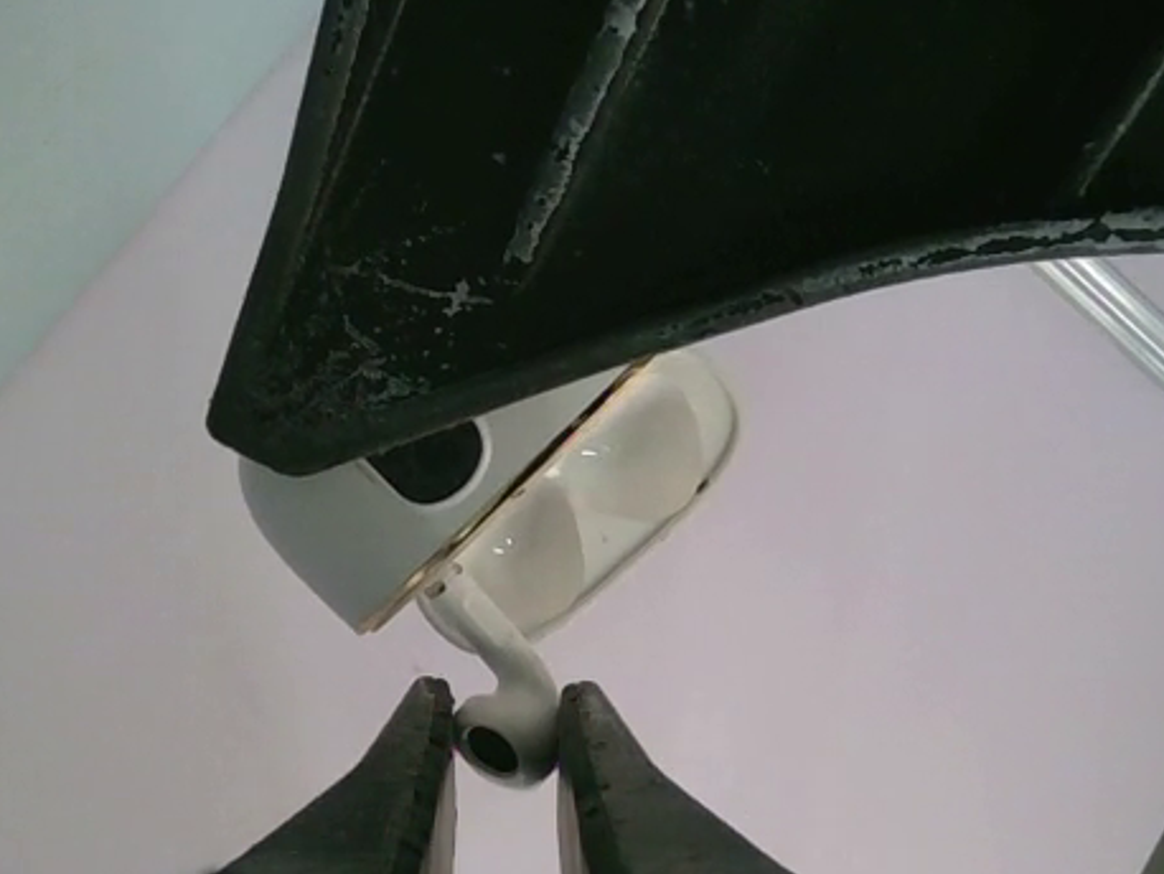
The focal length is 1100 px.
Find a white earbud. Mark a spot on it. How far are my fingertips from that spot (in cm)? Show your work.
Where the fingertips would meet: at (504, 687), depth ≈ 14.9 cm
White earbud: at (504, 720), depth ≈ 13.7 cm
Forward = object depth − fingertip depth = 13.7 − 14.9 = -1.2 cm
Right of the fingertips ≈ 0.0 cm
Down from the fingertips ≈ 0.3 cm
Distance = √(forward² + right² + down²) = √((-1.2)² + 0.0² + 0.3²) = 1.2 cm
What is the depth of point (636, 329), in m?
0.105
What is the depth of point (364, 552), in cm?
12.9
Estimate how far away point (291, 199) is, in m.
0.107
